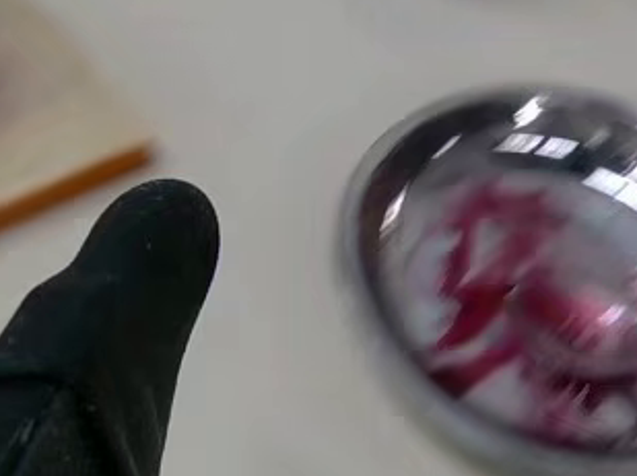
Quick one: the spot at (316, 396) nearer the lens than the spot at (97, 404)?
No.
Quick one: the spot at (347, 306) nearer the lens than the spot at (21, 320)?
No.
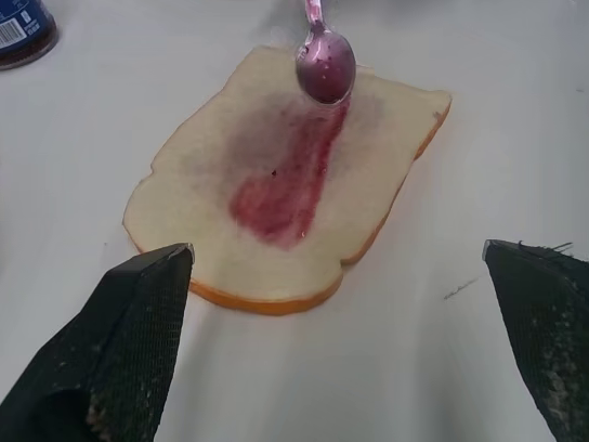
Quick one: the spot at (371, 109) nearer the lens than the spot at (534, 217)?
No.
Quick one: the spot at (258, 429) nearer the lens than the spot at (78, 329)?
No.
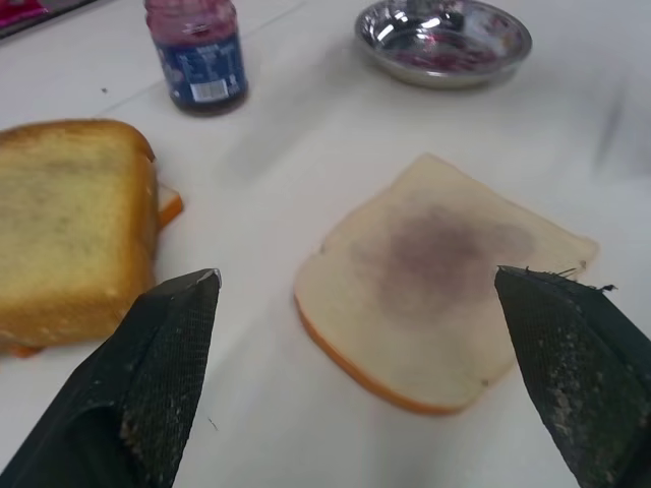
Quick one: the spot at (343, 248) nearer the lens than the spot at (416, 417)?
No.
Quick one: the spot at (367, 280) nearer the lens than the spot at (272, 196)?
Yes.
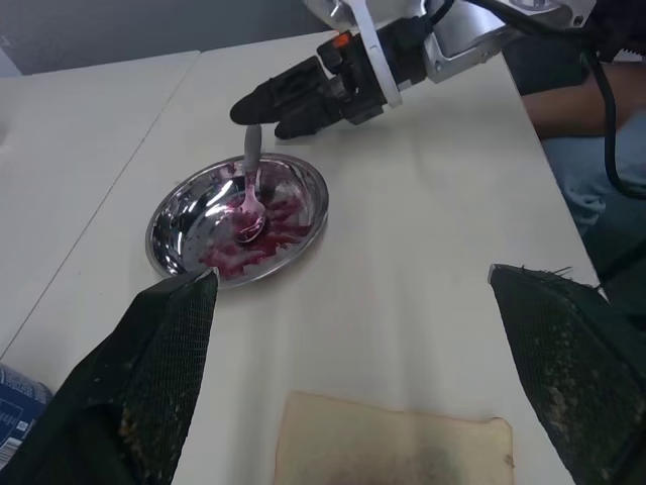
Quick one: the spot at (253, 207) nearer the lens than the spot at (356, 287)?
No.
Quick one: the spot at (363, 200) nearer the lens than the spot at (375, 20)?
No.
